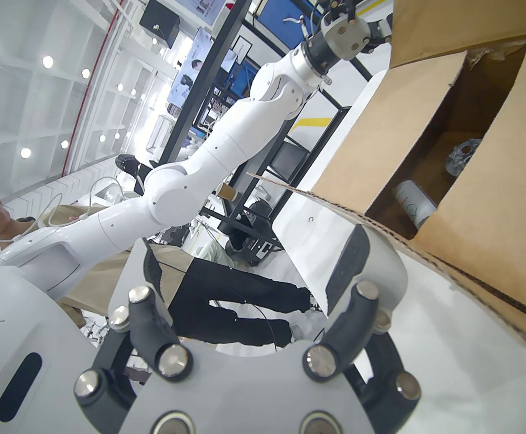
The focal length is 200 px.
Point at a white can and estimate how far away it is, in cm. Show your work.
Location: (415, 202)
Edges: (404, 209), (425, 194)
Span in the image = sqrt((425 - 404)^2 + (209 - 194)^2) = 26 px
True span ≈ 3.6 cm
Distance from the camera = focal length * true span / span in the image = 200 * 3.6 / 26 = 27.7 cm
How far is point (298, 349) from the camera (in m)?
0.064
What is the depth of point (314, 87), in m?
0.364
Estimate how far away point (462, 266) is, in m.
0.146
